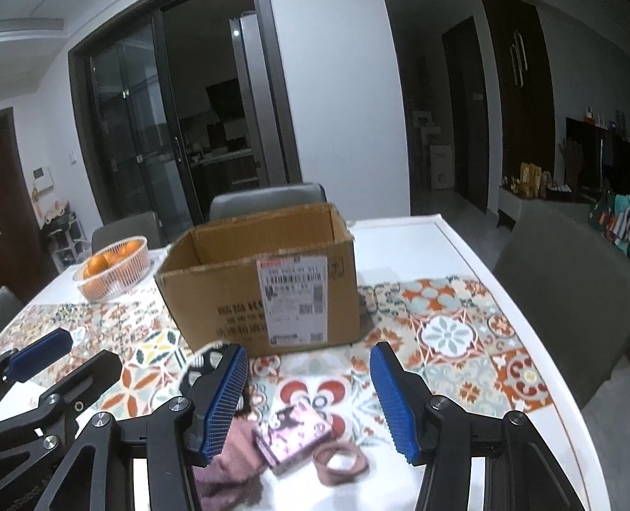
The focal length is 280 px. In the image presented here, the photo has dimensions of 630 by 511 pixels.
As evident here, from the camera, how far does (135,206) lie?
1.75m

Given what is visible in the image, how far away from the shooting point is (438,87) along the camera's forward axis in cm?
283.5

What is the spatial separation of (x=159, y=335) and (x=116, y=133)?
185.1 cm

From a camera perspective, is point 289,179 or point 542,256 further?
point 289,179

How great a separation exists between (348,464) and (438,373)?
0.492ft

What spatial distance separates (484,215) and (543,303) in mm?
2581

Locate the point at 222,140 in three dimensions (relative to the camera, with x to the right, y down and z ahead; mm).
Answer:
(-1231, -1576, 3453)

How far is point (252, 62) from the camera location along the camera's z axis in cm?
134.4

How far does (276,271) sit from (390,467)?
231mm

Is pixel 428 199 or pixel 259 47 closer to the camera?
pixel 259 47

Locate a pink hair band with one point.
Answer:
[344,459]

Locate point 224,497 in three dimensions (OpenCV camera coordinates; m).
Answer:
(-0.077, 0.207, 0.165)

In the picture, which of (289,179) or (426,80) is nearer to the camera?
(289,179)

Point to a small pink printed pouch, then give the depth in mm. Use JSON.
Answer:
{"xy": [297, 432], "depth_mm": 224}

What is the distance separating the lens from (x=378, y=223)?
703 millimetres

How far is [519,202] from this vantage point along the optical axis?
174.0cm

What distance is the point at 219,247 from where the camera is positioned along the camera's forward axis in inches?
16.75

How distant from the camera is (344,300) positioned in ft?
1.04

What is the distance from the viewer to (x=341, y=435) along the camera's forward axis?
0.790ft

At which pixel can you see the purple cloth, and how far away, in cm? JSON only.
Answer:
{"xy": [230, 462], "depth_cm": 19.0}
